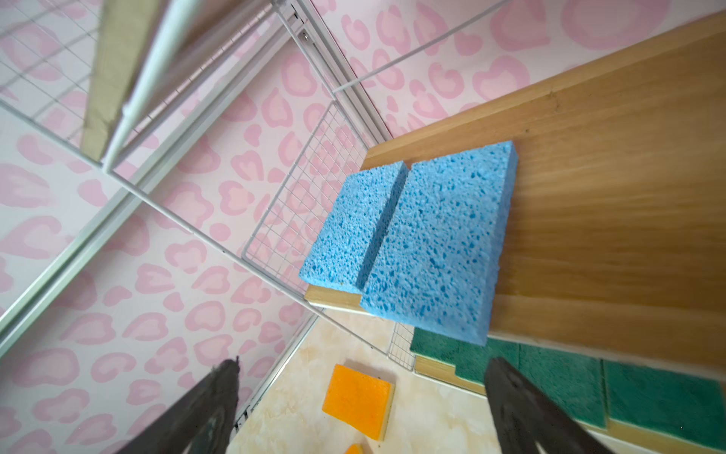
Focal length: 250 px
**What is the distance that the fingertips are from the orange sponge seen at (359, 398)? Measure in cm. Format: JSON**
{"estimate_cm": 36}

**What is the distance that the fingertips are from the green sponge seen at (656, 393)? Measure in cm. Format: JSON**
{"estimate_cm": 30}

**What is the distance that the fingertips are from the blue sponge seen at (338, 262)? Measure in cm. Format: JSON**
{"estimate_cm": 12}

